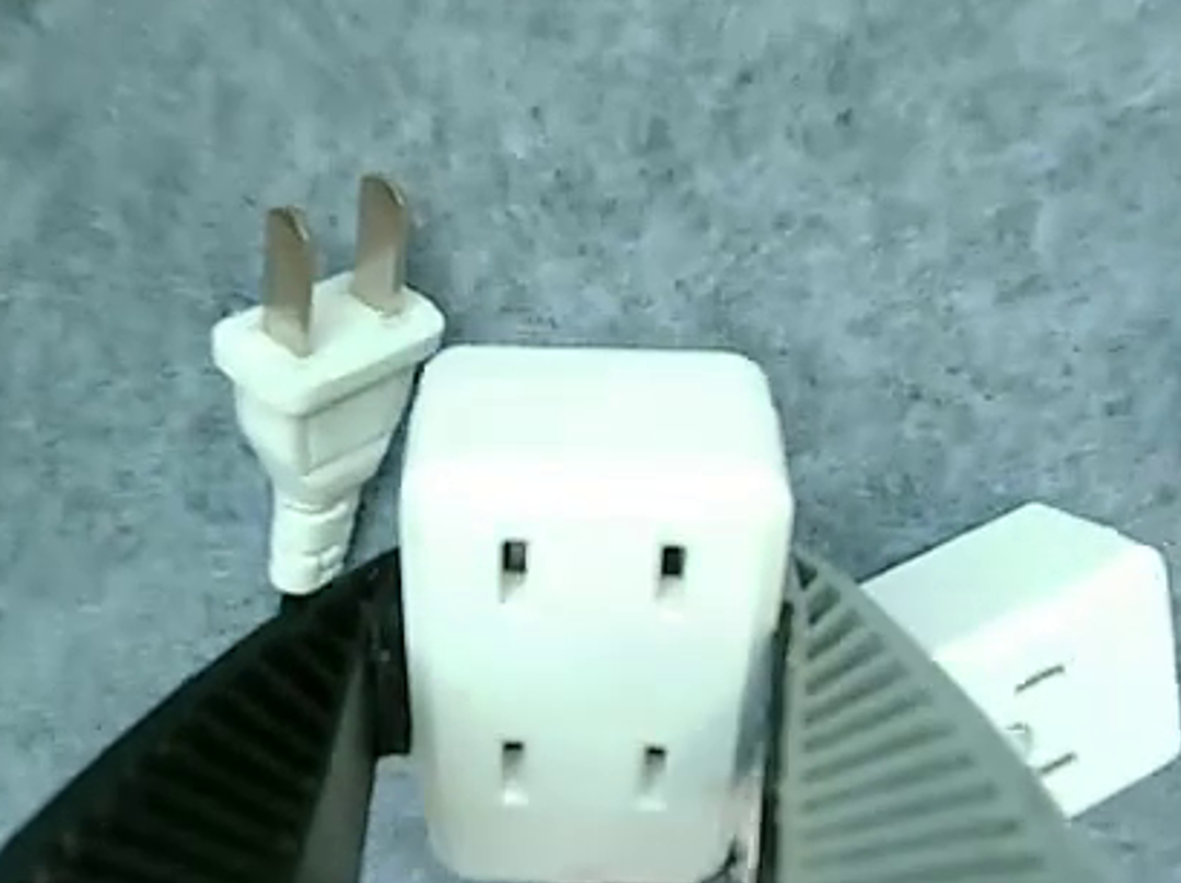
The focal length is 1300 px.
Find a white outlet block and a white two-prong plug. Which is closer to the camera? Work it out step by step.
White outlet block: at (596, 494), depth ≈ 10.8 cm
White two-prong plug: at (321, 362), depth ≈ 13.5 cm
Depths: 10.8 < 13.5
Closer: white outlet block
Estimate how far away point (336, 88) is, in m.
0.14
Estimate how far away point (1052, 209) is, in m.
0.14
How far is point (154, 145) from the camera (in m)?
0.14
